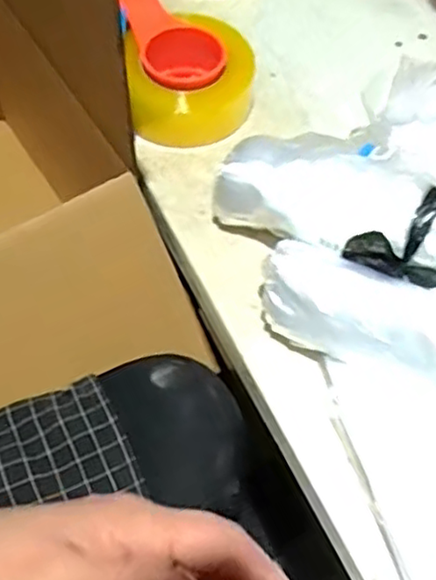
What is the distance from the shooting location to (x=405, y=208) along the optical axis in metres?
0.508

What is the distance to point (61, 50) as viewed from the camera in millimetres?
448

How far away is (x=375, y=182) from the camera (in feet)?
1.701

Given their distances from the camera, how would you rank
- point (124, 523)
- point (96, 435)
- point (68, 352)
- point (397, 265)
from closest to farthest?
point (124, 523) → point (96, 435) → point (397, 265) → point (68, 352)

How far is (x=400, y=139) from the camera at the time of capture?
0.579 meters

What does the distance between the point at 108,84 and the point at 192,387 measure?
221mm

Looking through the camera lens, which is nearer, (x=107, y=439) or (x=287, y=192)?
(x=107, y=439)

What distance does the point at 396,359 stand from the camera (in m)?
0.478

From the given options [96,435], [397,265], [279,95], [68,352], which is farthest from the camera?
[279,95]

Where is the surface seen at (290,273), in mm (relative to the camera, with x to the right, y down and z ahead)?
(54, -12, 499)

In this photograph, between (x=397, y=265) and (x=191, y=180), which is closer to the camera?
(x=397, y=265)

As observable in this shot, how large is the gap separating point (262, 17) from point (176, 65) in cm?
15.4

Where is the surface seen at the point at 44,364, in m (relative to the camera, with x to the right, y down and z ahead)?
(-0.146, 0.062, 0.579)

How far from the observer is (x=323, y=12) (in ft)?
2.400

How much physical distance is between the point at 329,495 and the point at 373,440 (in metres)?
0.052

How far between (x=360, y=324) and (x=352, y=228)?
0.278ft

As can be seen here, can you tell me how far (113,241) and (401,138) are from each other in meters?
0.260

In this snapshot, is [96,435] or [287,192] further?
[287,192]

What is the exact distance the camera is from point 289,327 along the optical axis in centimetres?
50.4

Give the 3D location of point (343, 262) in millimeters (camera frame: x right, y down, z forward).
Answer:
(94, -21, 509)

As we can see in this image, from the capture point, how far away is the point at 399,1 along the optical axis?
76.4cm

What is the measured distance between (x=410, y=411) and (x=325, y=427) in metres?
0.060

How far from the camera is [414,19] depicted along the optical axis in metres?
0.746
